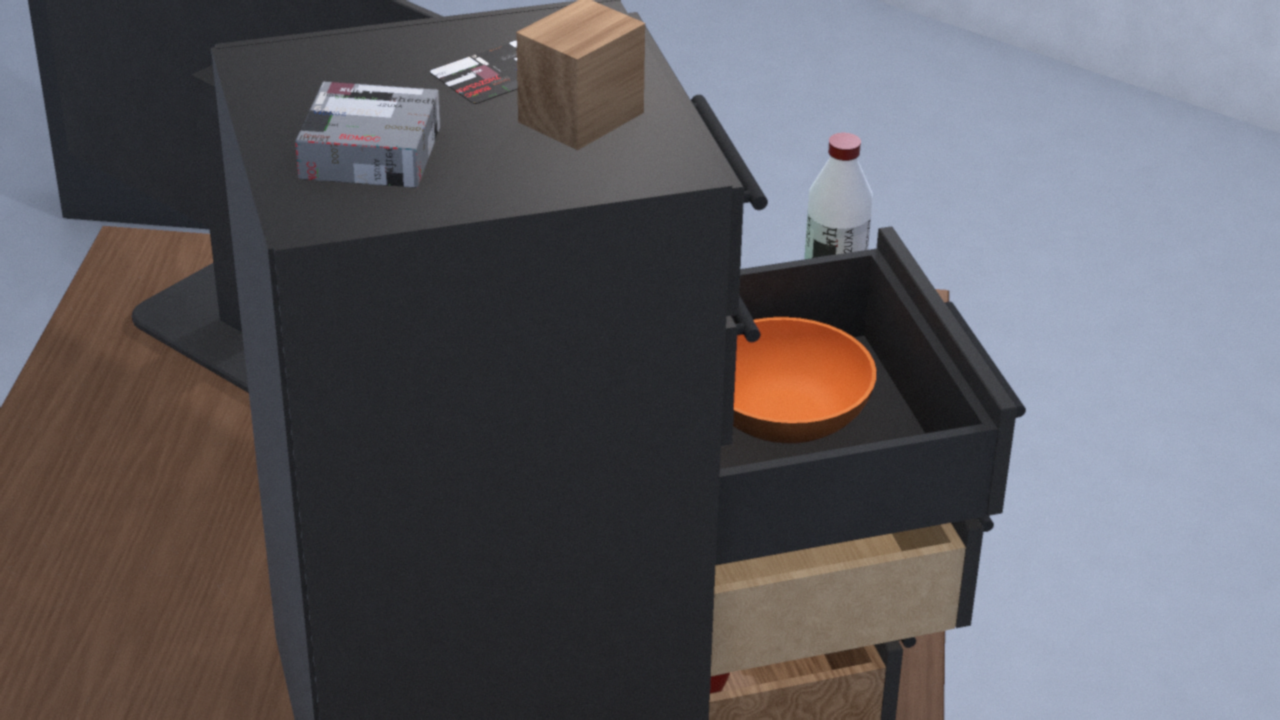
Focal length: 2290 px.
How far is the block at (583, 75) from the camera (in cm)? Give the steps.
Actual size ≈ 8.2 cm
Endpoints: (517, 75), (644, 75)
Size in pixels = 644 − 517 = 127 px
Distance from the camera = focal length × actual size / size in pixels = 2290 × 8.2 / 127 = 147.9 cm
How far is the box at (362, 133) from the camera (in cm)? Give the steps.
Actual size ≈ 8.2 cm
Endpoints: (301, 129), (434, 139)
Size in pixels = √((434 − 301)² + (139 − 129)²) = 133 px
Distance from the camera = focal length × actual size / size in pixels = 2290 × 8.2 / 133 = 141.2 cm
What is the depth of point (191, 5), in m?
2.06
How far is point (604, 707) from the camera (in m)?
1.66
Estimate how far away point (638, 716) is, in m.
1.67
